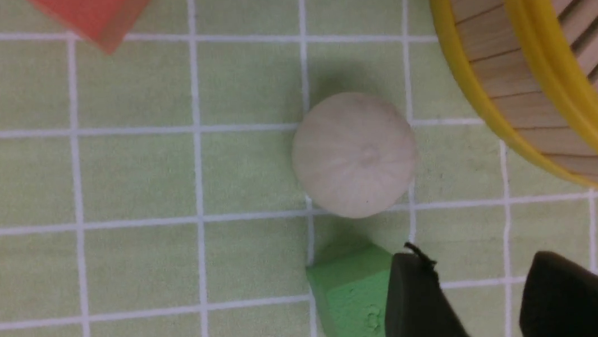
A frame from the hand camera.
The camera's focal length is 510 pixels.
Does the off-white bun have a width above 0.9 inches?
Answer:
Yes
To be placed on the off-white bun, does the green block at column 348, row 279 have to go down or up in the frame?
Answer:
Up
